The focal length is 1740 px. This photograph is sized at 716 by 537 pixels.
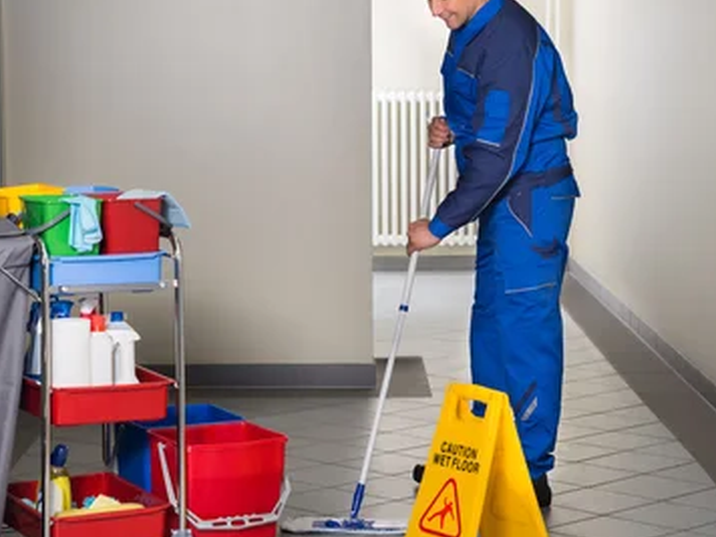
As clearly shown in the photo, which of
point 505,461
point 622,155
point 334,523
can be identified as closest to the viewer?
point 505,461

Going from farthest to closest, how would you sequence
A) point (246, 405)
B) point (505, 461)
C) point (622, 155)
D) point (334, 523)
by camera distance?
point (622, 155)
point (246, 405)
point (334, 523)
point (505, 461)

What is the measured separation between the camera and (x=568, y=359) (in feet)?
23.8

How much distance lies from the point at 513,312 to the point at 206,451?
0.95 meters

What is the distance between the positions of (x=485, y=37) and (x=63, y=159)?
2376 millimetres

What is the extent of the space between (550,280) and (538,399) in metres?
0.31

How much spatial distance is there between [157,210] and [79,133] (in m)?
2.51

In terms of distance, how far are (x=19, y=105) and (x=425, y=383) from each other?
1835 mm

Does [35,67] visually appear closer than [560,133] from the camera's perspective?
No

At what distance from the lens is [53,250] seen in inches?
146

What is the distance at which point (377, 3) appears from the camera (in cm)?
1019

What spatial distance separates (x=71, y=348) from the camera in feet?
12.1

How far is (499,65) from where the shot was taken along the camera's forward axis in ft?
14.0

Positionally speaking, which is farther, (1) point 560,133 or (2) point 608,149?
(2) point 608,149

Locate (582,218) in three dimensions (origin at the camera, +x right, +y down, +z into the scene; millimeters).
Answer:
(1263, -283, 9748)

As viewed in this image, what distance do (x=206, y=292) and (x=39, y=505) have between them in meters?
2.64

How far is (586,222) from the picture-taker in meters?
9.54

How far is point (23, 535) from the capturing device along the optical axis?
160 inches

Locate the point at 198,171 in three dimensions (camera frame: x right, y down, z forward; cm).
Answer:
(-58, -35, 630)

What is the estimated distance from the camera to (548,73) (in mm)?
4320

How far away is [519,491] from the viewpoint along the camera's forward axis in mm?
3644

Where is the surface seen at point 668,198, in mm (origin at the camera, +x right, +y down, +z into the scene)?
(1236, -280, 6876)

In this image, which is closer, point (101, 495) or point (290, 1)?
point (101, 495)
